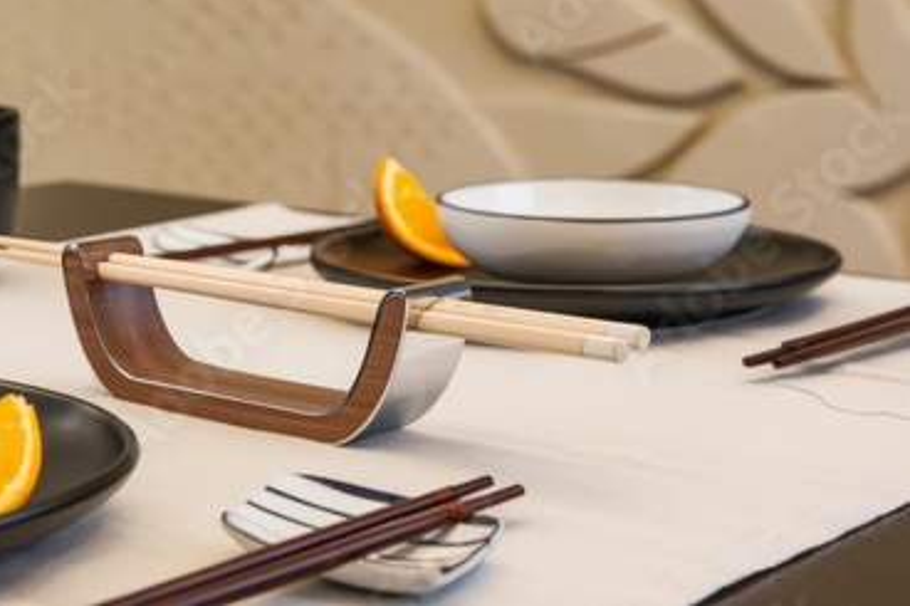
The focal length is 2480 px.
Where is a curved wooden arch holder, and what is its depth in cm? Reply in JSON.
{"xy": [255, 396], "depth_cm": 90.6}
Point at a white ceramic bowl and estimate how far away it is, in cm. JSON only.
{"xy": [592, 228], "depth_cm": 103.6}
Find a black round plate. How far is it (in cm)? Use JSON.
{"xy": [616, 300], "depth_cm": 101.7}
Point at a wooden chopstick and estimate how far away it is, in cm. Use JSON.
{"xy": [349, 293], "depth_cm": 88.8}
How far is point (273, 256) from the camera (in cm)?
121.1
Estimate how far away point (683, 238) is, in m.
1.043
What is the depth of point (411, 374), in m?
0.867
